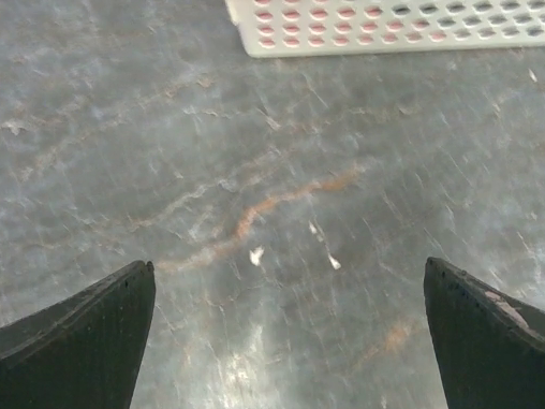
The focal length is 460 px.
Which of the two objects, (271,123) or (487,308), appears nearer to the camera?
(487,308)

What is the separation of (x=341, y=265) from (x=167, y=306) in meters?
0.11

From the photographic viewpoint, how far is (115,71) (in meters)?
0.31

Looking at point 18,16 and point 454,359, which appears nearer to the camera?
point 454,359

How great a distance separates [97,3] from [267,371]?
263 mm

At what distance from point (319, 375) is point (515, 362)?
0.20m

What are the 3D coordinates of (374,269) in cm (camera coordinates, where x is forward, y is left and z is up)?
(27.8, -6.2, -4.0)

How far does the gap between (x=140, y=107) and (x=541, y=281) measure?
272 mm

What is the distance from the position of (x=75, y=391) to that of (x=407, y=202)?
0.23 m

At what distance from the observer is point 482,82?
295 millimetres

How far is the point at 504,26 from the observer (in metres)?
0.27

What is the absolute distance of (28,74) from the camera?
31.0cm

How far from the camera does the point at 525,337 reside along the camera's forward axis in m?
0.08

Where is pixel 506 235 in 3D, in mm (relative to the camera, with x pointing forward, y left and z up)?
(277, -144, -19)

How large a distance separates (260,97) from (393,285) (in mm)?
144

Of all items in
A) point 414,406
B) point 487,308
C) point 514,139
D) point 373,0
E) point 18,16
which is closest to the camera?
point 487,308

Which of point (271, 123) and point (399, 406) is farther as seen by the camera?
point (271, 123)

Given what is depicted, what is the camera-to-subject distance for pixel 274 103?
299 millimetres

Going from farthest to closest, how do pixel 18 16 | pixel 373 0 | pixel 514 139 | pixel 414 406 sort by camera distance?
pixel 18 16 → pixel 514 139 → pixel 414 406 → pixel 373 0

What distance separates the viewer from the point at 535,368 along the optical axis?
3.07 inches

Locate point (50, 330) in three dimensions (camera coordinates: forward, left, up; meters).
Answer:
(0.092, 0.043, -0.025)

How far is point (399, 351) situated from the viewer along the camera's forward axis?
26.8cm

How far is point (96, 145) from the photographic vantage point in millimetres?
300
